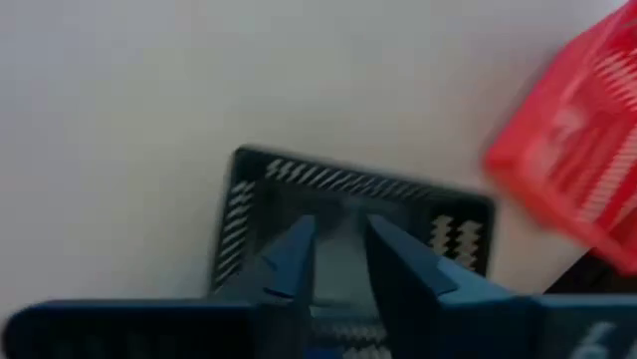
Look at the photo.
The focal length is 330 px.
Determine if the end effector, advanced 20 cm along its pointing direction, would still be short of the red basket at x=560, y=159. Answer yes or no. No
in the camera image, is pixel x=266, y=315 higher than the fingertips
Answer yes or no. No
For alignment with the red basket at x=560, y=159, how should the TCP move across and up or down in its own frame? Right 19.0 cm, then down 2.1 cm
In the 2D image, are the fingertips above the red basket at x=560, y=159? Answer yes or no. No
